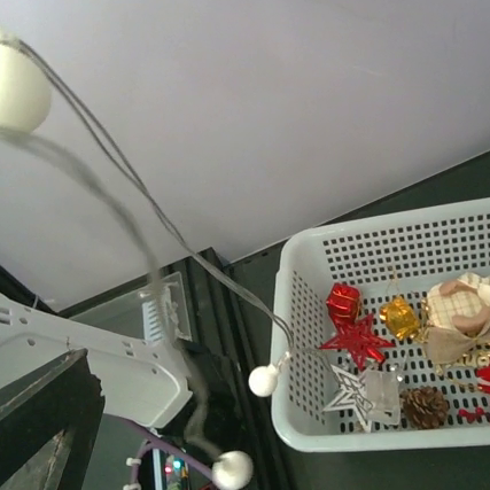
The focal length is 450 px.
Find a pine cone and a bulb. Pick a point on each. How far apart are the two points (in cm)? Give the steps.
Pine cone: at (425, 406), depth ≈ 44.6 cm
Bulb: at (233, 466), depth ≈ 46.8 cm
Gap in the image plane ≈ 20.7 cm
Depth gap = 46.8 - 44.6 = 2.2 cm
Total distance = sqrt(gap in the image plane^2 + depth gap^2) = sqrt(20.7^2 + 2.2^2) = 20.8 cm
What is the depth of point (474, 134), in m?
0.77
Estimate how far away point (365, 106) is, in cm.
66.9
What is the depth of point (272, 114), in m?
0.63
